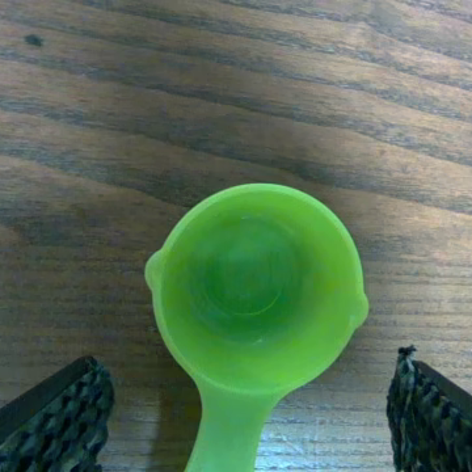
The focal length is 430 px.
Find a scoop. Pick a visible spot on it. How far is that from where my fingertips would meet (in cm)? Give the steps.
Where the fingertips would meet: pixel (249, 387), depth ≈ 9.5 cm
Scoop: pixel (255, 277), depth ≈ 10.9 cm
Ahead = object depth - fingertip depth = 10.9 - 9.5 = 1.4 cm
Right of the fingertips ≈ 0.1 cm
Down from the fingertips ≈ -2.3 cm
Distance = √(ahead² + right² + down²) = √(1.4² + 0.1² + (-2.3)²) = 2.7 cm
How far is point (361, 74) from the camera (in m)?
0.126
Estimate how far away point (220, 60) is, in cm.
11.8
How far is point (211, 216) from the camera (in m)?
0.094
